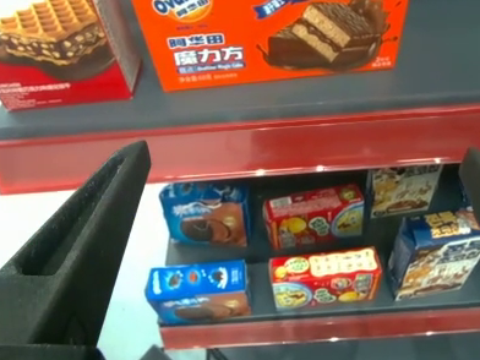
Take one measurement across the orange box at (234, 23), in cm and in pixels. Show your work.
Actual span ≈ 16.5 cm
Edge pixels: (140, 23), (403, 23)
Span in the image = 403 − 140 = 263 px
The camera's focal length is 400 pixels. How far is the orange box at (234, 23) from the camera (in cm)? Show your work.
Distance from the camera = focal length × actual span / span in the image = 400 × 16.5 / 263 = 25.1 cm
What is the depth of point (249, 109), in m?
0.26
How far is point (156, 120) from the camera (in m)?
0.26
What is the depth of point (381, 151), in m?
0.27
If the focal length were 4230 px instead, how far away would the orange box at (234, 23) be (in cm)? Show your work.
Distance from the camera = focal length × actual span / span in the image = 4230 × 16.5 / 263 = 265.4 cm
